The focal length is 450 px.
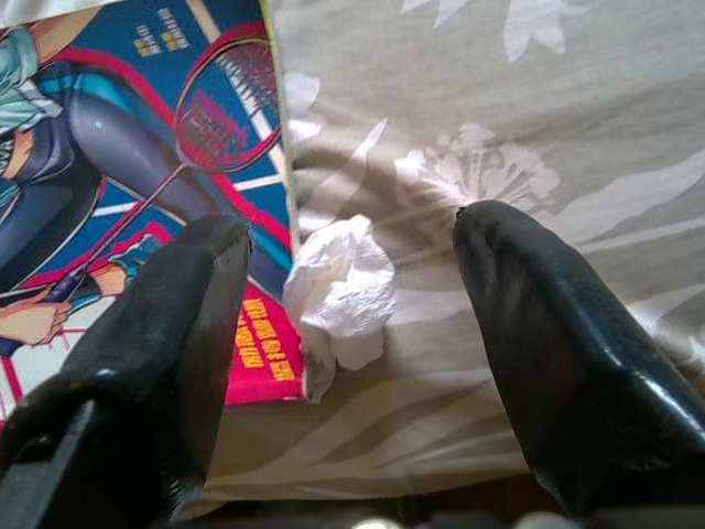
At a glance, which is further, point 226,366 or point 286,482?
point 286,482

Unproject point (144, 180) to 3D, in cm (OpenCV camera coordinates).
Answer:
(-7.1, -2.8, 15.1)

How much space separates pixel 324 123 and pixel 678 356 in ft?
0.469

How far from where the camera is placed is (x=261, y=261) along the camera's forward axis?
0.475ft

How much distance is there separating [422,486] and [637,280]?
4.32 inches

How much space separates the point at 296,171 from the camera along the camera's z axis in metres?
0.156

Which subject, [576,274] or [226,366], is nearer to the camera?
[576,274]

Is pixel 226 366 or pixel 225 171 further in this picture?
pixel 225 171

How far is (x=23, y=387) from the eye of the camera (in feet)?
0.482

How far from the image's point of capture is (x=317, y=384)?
0.148 m

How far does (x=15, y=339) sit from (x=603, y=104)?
8.50 inches

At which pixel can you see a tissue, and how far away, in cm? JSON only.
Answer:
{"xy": [338, 289], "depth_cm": 12.7}

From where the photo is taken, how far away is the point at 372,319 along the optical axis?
0.126m

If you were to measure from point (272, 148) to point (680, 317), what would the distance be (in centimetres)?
14.5

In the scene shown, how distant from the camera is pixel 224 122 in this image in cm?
14.9

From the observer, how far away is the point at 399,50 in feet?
0.529

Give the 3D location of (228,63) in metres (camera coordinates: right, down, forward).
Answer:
(-0.042, -0.067, 0.150)

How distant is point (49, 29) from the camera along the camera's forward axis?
15.8 centimetres
